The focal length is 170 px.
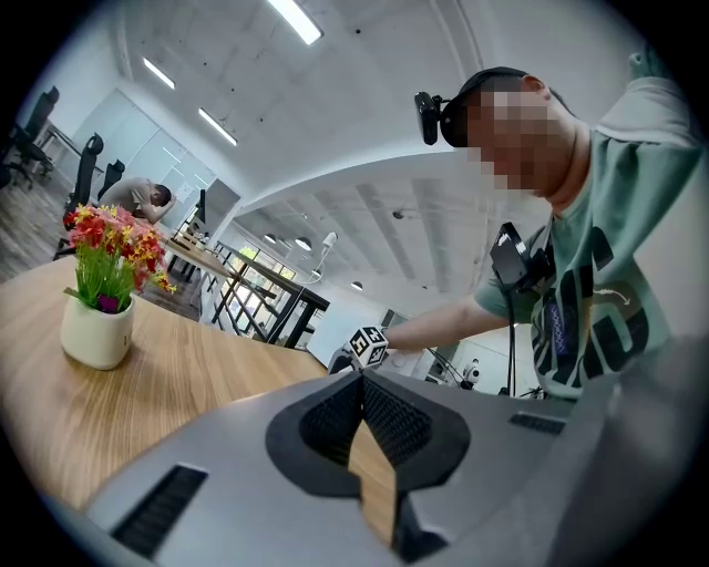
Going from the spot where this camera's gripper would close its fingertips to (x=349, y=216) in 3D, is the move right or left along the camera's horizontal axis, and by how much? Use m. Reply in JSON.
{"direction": "left", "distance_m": 0.244}

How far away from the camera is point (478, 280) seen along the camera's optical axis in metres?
3.842

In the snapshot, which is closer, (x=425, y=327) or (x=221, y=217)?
(x=425, y=327)

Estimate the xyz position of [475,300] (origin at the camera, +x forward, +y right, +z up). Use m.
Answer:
(0.375, 0.304, -0.041)

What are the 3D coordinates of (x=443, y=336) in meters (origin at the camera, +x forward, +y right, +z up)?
(0.404, 0.230, -0.137)

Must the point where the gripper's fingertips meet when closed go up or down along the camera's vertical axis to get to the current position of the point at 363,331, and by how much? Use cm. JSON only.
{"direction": "down", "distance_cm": 6.1}

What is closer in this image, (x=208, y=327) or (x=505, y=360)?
(x=208, y=327)

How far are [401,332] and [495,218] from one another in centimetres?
299.4

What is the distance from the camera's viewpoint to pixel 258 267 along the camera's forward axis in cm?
147.5

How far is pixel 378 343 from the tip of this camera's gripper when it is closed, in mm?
286

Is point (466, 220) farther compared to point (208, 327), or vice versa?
point (466, 220)

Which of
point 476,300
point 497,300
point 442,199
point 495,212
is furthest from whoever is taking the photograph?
point 442,199

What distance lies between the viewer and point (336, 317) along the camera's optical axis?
2.336ft

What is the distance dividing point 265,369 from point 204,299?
9.269 feet

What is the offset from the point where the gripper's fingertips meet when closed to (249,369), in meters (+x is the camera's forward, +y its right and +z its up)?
(0.224, -0.265, -0.150)

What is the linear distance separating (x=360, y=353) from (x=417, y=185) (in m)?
3.298

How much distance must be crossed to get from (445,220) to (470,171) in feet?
8.651

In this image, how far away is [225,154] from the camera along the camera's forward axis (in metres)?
3.016

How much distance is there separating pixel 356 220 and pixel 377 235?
0.814 meters

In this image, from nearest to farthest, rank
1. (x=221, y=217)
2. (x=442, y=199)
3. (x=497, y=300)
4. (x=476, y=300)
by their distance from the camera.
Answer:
(x=497, y=300) < (x=476, y=300) < (x=442, y=199) < (x=221, y=217)

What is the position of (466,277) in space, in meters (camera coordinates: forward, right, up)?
(4.396, 3.234, 0.218)

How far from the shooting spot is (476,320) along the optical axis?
36.5 cm

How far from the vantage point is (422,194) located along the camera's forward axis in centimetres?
287.5

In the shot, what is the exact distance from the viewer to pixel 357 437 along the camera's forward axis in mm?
285

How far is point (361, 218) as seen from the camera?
186.64 inches

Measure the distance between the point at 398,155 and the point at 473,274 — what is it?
3.947 m

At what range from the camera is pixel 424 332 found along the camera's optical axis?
417 mm
